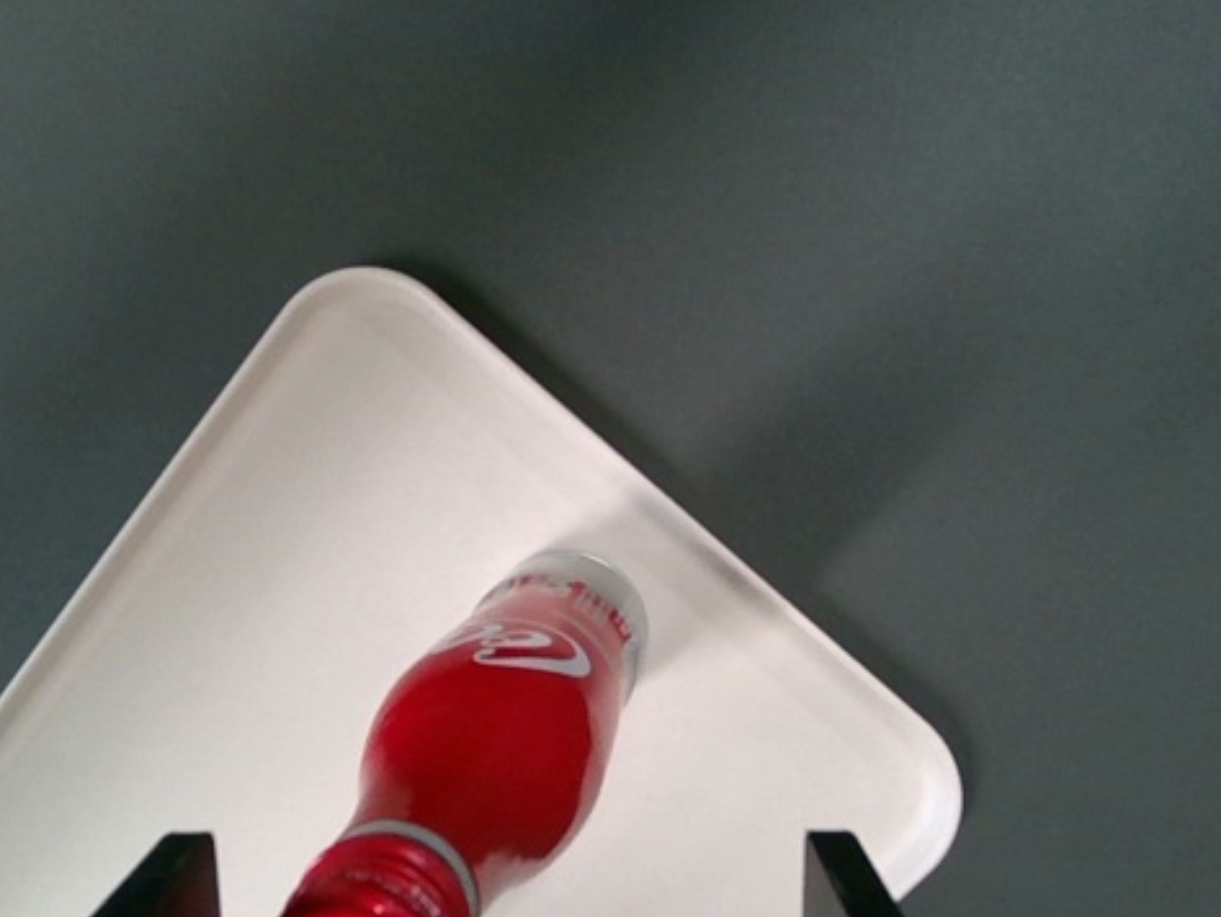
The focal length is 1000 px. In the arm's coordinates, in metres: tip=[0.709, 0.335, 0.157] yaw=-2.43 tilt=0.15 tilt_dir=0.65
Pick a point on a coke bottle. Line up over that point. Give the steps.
Coke bottle: pixel (503, 753)
Going straight down, the gripper lands at: (544, 759)
Offset right in the image ≈ -0.007 m
Offset up in the image ≈ 0.002 m
Image right, in the arm's axes = (cos(yaw), sin(yaw)) = (cos(-2.43), sin(-2.43)) = (-0.757, -0.653)
Image up, in the arm's axes = (-sin(yaw), cos(yaw)) = (0.653, -0.757)
Move = offset right × image right + offset up × image up = -0.007 × (-0.757, -0.653) + 0.002 × (0.653, -0.757) = (0.007, 0.003) m
Goal = tip + move = (0.709, 0.335) + (0.007, 0.003) = (0.716, 0.338) m
Distance to move = √(0.007² + 0.003²) = 0.008 m
Already lined up (within 0.02 m)? 0.008 < 0.02, so yes
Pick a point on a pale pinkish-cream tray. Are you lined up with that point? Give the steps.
Pale pinkish-cream tray: pixel (189, 663)
Going straight down, the gripper lands at: (544, 759)
Offset right in the image ≈ -0.144 m
Offset up in the image ≈ -0.018 m (measured in the arm's xy plane; from this camera angle, the point appears above the landing spot)
Image right, in the arm's axes = (cos(yaw), sin(yaw)) = (cos(-2.43), sin(-2.43)) = (-0.757, -0.653)
Image up, in the arm's axes = (-sin(yaw), cos(yaw)) = (0.653, -0.757)
Move = offset right × image right + offset up × image up = -0.144 × (-0.757, -0.653) + (-0.018) × (0.653, -0.757) = (0.097, 0.108) m
Goal = tip + move = (0.709, 0.335) + (0.097, 0.108) = (0.806, 0.443) m
Distance to move = √(0.097² + 0.108²) = 0.145 m
Lined up (within 0.02 m)? 0.145 ≥ 0.02, so no
